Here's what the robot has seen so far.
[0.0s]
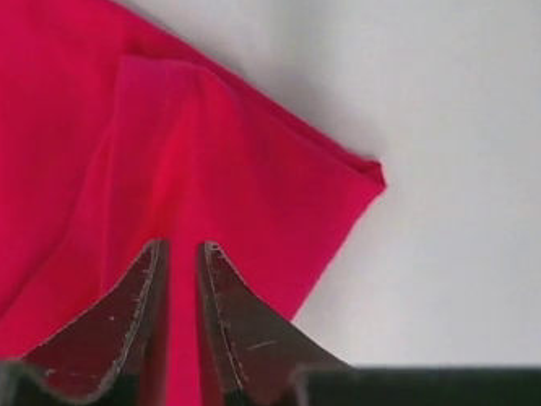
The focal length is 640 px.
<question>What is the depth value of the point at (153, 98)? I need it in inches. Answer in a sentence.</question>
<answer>The image puts the point at (153, 98) at a depth of 7.7 inches.</answer>
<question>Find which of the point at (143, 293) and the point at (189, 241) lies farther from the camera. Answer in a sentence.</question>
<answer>Measured from the camera, the farther of the point at (143, 293) and the point at (189, 241) is the point at (189, 241).</answer>
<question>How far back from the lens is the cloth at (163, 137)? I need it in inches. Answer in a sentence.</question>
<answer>The camera is separated from the cloth at (163, 137) by 7.9 inches.</answer>
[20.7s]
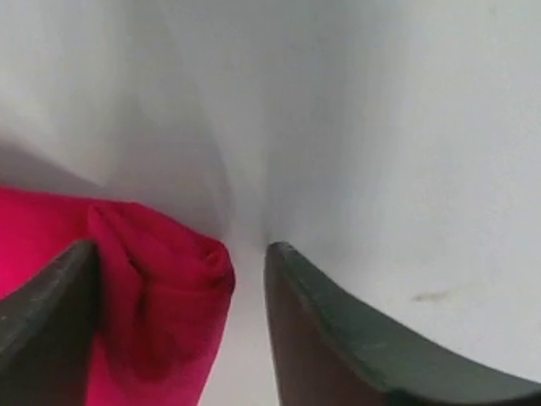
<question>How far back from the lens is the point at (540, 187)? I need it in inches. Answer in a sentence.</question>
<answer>The point at (540, 187) has a depth from the camera of 5.7 inches.</answer>
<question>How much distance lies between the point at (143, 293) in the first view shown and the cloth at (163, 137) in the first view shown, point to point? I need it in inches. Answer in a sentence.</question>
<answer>The cloth at (163, 137) in the first view shown lies at a distance from the point at (143, 293) in the first view shown of about 4.0 inches.</answer>
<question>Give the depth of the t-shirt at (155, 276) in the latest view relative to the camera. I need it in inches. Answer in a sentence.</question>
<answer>The t-shirt at (155, 276) in the latest view lies at roughly 5.7 inches from the camera.</answer>
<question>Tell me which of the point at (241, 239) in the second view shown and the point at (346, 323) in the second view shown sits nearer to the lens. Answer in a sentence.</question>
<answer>Between the point at (241, 239) in the second view shown and the point at (346, 323) in the second view shown, the lens is nearest to the point at (346, 323) in the second view shown.</answer>
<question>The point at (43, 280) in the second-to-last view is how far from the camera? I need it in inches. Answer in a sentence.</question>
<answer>The point at (43, 280) in the second-to-last view lies at roughly 8.9 inches from the camera.</answer>
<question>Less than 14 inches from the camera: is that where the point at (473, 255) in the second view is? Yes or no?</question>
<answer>yes</answer>
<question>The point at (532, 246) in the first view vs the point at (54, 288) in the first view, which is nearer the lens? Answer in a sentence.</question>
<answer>Of the point at (532, 246) in the first view and the point at (54, 288) in the first view, the shallower in depth is the point at (532, 246) in the first view.</answer>
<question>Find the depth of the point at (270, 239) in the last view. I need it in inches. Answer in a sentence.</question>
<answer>The scene depth at the point at (270, 239) in the last view is 6.1 inches.</answer>
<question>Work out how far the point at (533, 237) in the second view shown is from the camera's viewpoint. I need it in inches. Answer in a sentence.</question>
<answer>The z-distance from the camera to the point at (533, 237) in the second view shown is 5.9 inches.</answer>
